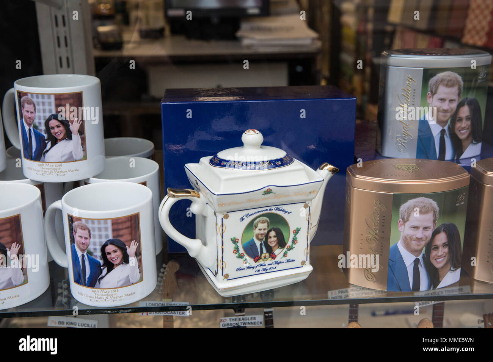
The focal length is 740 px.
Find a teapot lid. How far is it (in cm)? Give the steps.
Pixel: (251, 155)
Edge pixels: (211, 157), (292, 157)
Size in the image = 292 - 211 = 81 px
Physical size ~ 7.2 cm
Depth = focal length * physical size / size in the image = 740 * 7.2 / 81 = 65.8 cm
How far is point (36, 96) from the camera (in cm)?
68.0
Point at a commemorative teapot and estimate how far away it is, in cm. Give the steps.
Pixel: (250, 215)
Edge pixels: (216, 291), (281, 150)
Size in the image = sqrt((281 - 216)**2 + (291 - 150)**2) = 155 px
Physical size ~ 13.9 cm
Depth = focal length * physical size / size in the image = 740 * 13.9 / 155 = 66.4 cm
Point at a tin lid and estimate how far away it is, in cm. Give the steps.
Pixel: (407, 176)
Edge pixels: (347, 175), (468, 176)
Size in the image = sqrt((468 - 347)**2 + (176 - 175)**2) = 121 px
Physical size ~ 11.1 cm
Depth = focal length * physical size / size in the image = 740 * 11.1 / 121 = 67.9 cm
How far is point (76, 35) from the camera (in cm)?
85.3
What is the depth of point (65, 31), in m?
0.84
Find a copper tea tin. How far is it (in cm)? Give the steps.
Pixel: (386, 203)
Edge pixels: (343, 268), (446, 161)
Size in the image = sqrt((446 - 343)**2 + (268 - 161)**2) = 149 px
Physical size ~ 13.6 cm
Depth = focal length * physical size / size in the image = 740 * 13.6 / 149 = 67.5 cm
